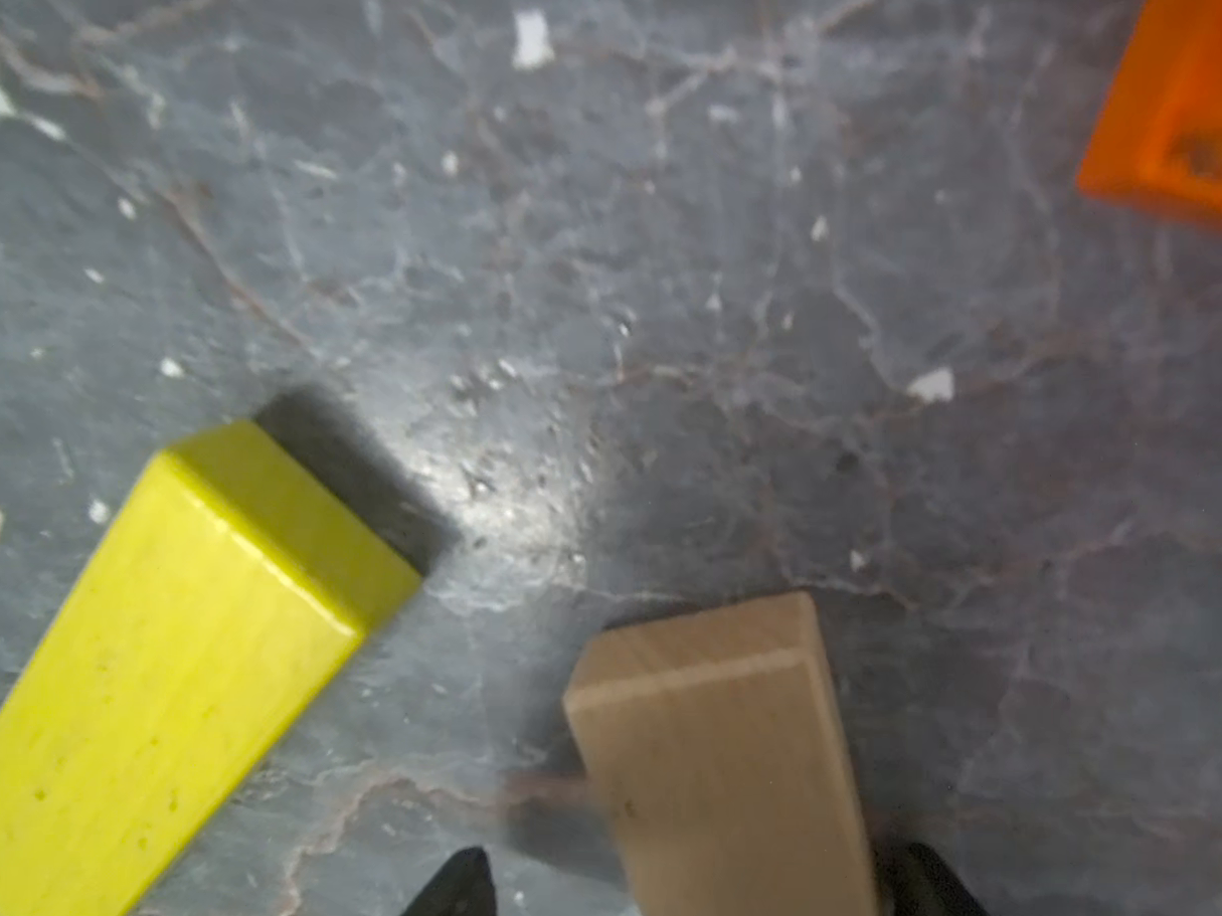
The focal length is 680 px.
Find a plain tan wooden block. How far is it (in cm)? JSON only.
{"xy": [703, 715], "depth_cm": 7.4}
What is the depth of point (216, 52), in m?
0.075
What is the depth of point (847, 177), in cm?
7.2
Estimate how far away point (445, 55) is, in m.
0.072
